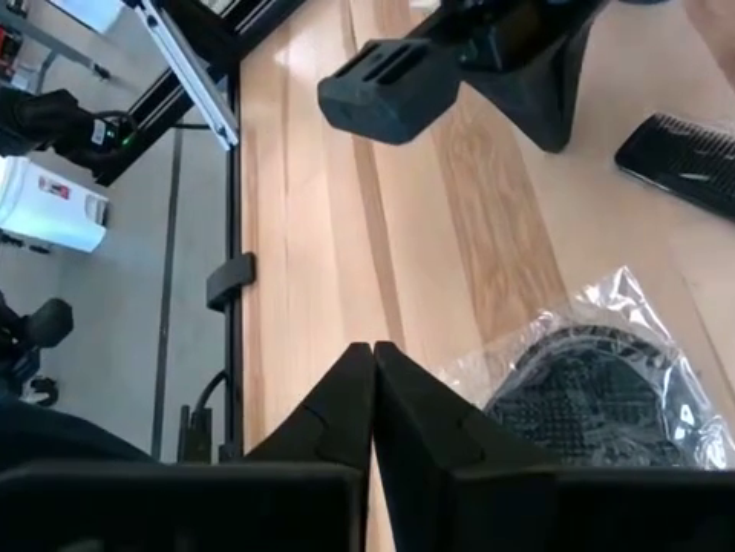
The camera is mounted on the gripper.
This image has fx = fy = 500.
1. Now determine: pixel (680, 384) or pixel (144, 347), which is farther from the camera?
pixel (144, 347)
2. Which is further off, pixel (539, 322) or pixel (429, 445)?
pixel (539, 322)
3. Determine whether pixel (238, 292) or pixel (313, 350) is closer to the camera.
pixel (313, 350)
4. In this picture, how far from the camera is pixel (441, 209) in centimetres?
29.5 cm
